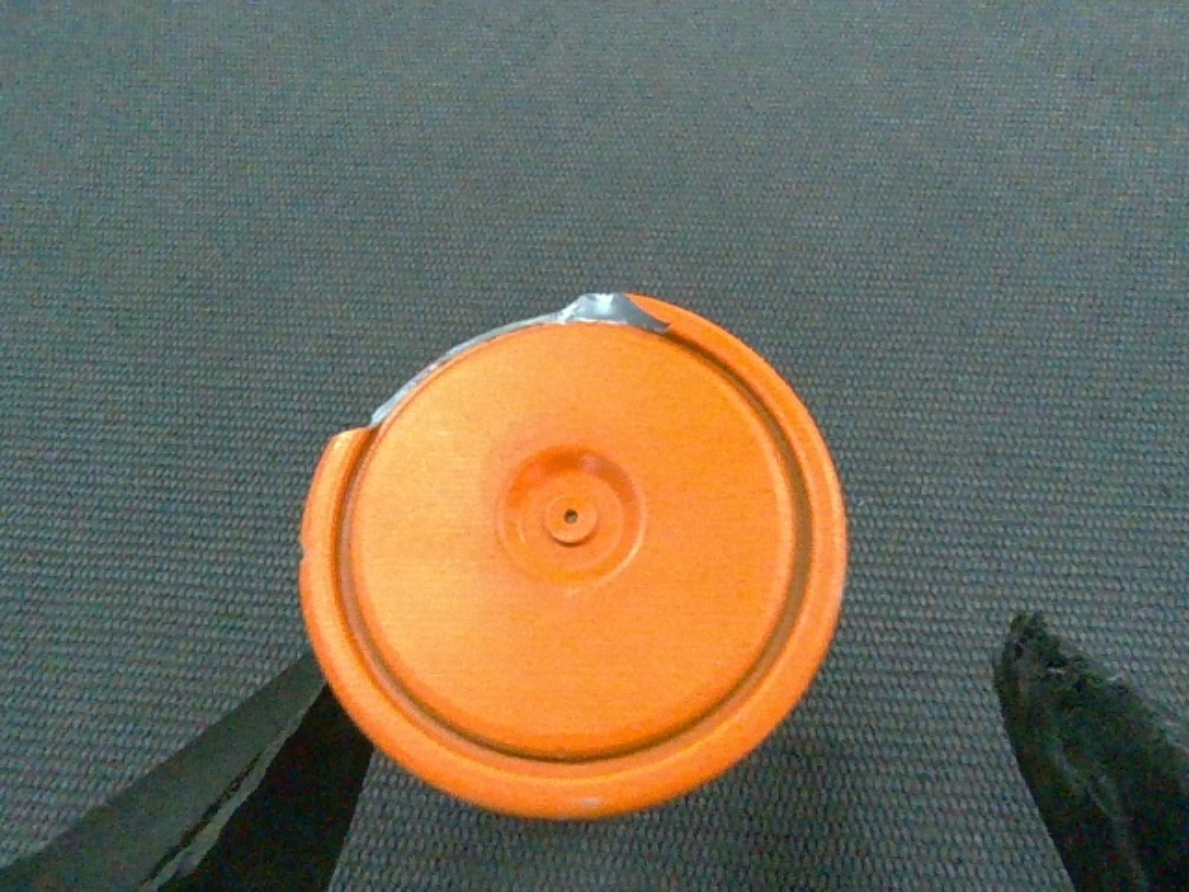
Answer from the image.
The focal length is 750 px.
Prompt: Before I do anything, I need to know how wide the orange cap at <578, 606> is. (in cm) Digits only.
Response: 5.1

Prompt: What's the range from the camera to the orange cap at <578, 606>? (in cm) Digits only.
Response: 6.8

